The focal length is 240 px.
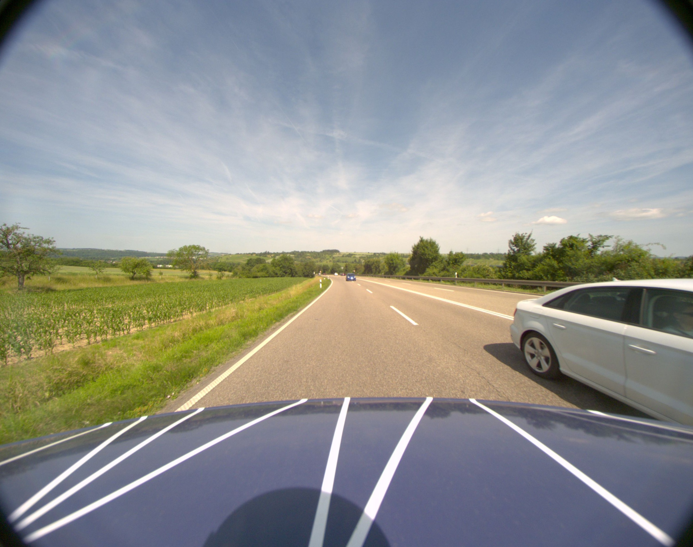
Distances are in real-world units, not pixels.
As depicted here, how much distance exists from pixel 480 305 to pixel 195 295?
25708 millimetres

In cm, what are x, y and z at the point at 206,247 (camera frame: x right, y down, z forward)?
(-4506, -900, 7726)

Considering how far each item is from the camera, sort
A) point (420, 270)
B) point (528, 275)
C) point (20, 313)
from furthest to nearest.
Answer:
point (420, 270), point (528, 275), point (20, 313)

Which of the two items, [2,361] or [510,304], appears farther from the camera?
[2,361]

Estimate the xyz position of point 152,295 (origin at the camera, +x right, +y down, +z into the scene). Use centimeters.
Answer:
(-1872, 180, 2329)

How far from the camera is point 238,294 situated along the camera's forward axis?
24555 millimetres

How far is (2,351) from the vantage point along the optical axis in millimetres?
6375

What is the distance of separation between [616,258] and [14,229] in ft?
155

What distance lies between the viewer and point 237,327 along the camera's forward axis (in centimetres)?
802

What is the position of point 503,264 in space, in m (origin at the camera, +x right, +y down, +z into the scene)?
(14.73, -1.11, 23.09)

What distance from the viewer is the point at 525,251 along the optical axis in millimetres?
21512

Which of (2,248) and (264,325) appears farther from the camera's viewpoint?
(2,248)

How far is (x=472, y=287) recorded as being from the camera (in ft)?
74.8

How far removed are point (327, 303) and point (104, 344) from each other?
9.09 metres

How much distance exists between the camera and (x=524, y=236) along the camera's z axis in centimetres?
2138

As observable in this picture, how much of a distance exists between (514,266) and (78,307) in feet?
105

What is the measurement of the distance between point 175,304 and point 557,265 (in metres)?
26.0

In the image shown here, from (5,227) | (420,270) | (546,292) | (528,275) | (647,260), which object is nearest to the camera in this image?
(546,292)

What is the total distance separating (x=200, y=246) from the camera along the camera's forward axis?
76597mm

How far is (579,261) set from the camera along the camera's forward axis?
51.6 feet

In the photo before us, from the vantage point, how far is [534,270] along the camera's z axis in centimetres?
1963

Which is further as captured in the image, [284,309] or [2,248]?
[2,248]

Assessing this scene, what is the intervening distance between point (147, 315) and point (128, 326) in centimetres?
212
